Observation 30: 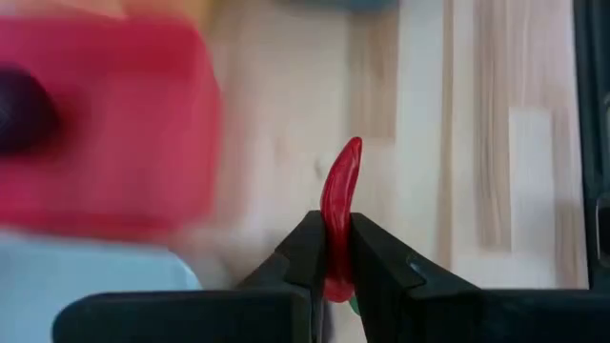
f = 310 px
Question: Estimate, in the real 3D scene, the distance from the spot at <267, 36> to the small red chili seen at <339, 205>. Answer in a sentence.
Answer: Between the spot at <267, 36> and the small red chili seen at <339, 205>, the distance is 19.6 centimetres.

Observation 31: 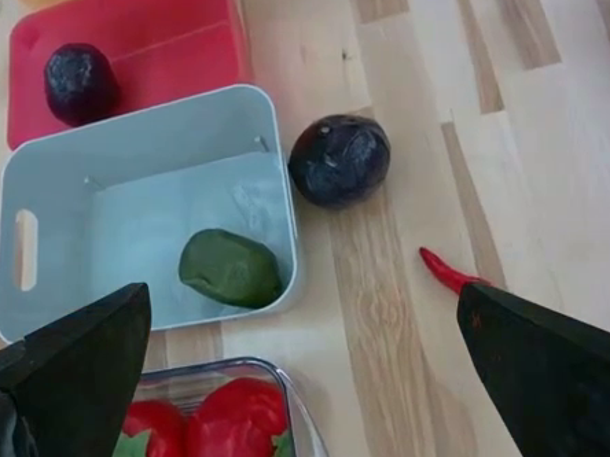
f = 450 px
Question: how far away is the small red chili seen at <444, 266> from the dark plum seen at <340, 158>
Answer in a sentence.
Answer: The vector from the dark plum seen at <340, 158> to the small red chili seen at <444, 266> has a length of 9.8 centimetres.

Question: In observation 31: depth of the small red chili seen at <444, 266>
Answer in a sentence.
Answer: The distance from the camera to the small red chili seen at <444, 266> comes out to 29.4 centimetres.

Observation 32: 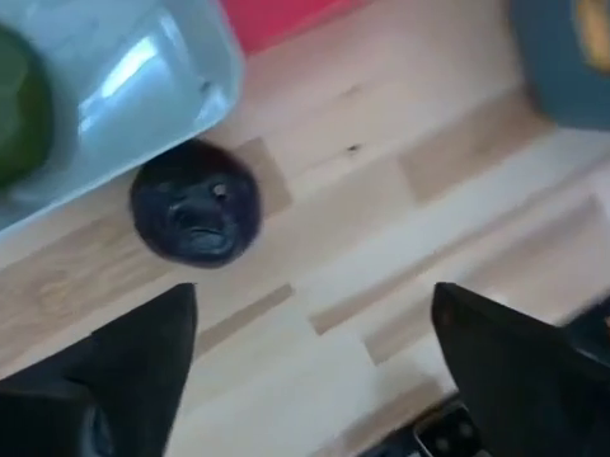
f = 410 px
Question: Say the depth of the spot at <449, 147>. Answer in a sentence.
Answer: Seen from the camera, the spot at <449, 147> lies at a depth of 28.3 centimetres.

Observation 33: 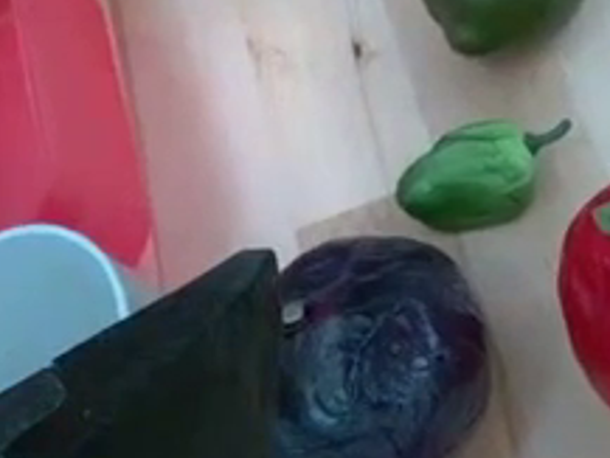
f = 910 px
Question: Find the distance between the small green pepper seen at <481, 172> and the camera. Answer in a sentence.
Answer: The small green pepper seen at <481, 172> lies at roughly 23.7 centimetres from the camera.

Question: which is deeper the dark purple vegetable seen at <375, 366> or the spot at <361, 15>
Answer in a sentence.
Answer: When the dark purple vegetable seen at <375, 366> and the spot at <361, 15> are compared by camera distance, the farther is the spot at <361, 15>.

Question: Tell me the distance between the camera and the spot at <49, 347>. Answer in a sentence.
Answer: Looking through the camera, the spot at <49, 347> is about 26.3 centimetres away.

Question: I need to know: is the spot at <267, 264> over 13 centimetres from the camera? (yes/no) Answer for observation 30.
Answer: No

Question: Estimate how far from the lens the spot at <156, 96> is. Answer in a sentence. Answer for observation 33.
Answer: The distance from the camera to the spot at <156, 96> is 30.1 centimetres.

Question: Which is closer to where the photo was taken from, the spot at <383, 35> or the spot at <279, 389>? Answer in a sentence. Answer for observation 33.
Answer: Between the spot at <383, 35> and the spot at <279, 389>, the one more in the foreground is the spot at <279, 389>.

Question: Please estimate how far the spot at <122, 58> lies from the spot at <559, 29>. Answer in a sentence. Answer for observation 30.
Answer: In the real scene, the spot at <122, 58> and the spot at <559, 29> are separated by 33.8 centimetres, point to point.

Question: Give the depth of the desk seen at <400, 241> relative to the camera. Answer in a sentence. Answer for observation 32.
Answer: The range from the camera to the desk seen at <400, 241> is 28.4 centimetres.

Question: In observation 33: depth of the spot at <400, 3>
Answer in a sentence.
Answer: Seen from the camera, the spot at <400, 3> lies at a depth of 28.1 centimetres.

